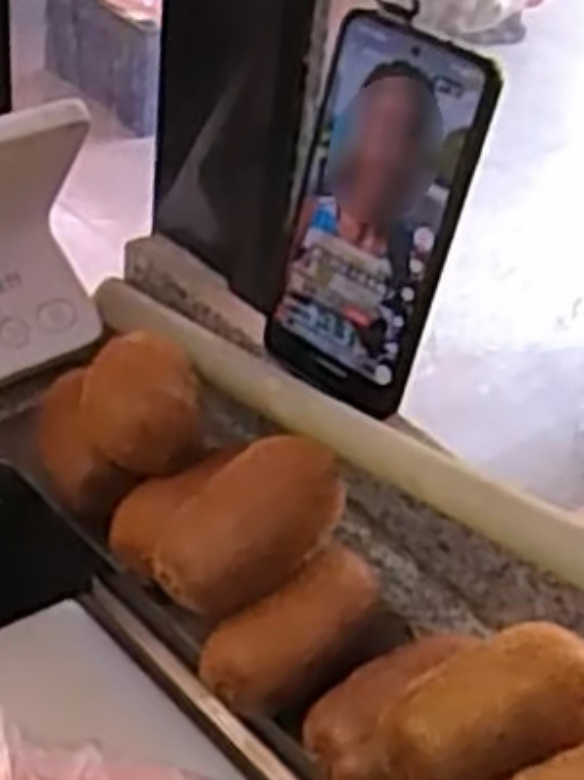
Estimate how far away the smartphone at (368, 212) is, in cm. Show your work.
Opposite edges: (430, 32), (319, 387)
Actual span parallel to the image plane ≈ 15.7 cm
Span in the image = √((430 - 319)² + (387 - 32)²) = 372 px
Focal length ≈ 1330 px
Depth = focal length × actual span / span in the image = 1330 × 15.7 / 372 = 56.1 cm
